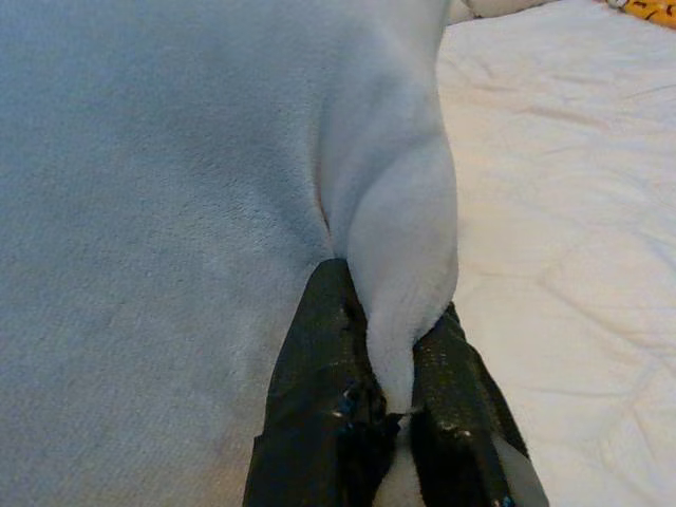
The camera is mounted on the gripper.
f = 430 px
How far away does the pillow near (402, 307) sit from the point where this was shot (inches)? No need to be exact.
3 in from the camera.
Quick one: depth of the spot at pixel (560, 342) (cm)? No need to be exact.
Maybe 28 cm.
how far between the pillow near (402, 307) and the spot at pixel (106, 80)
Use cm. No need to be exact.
Approximately 8 cm.
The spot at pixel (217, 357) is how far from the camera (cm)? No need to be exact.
Maybe 9 cm.
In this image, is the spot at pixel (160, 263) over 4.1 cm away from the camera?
yes
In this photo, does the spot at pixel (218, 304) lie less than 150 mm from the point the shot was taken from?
yes
